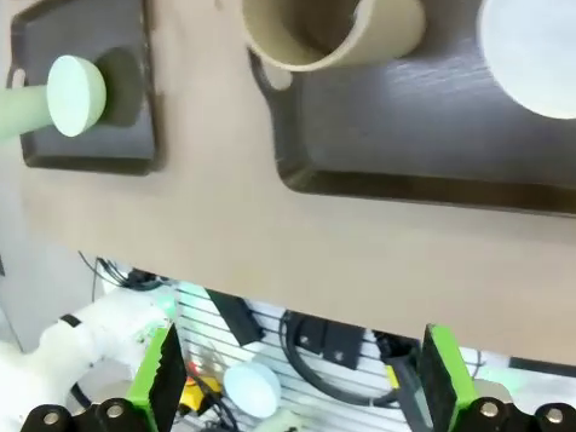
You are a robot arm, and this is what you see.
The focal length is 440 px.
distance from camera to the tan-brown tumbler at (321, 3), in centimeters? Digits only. 38.3
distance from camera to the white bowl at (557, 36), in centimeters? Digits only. 28.2
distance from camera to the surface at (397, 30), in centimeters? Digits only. 27.1
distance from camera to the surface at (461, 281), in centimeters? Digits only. 40.1
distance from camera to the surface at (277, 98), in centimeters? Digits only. 42.1
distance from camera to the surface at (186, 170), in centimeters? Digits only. 54.0
